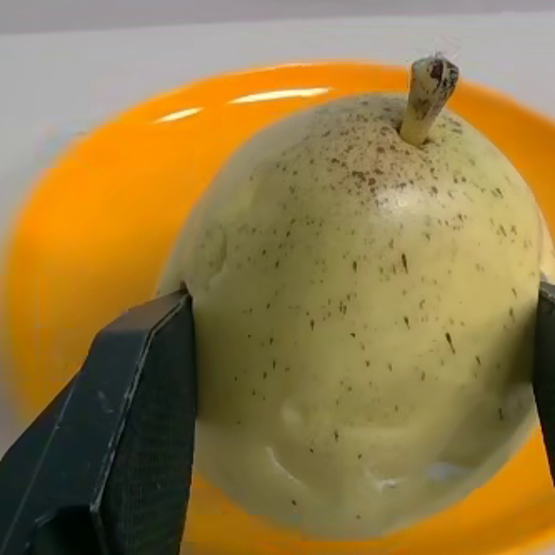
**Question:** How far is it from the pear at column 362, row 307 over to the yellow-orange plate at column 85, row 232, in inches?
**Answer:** 5.7in

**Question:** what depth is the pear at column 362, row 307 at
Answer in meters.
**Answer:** 0.086m

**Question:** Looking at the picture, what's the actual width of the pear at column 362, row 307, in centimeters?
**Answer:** 5.8cm

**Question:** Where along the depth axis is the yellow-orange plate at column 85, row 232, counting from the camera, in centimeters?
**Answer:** 20.7cm

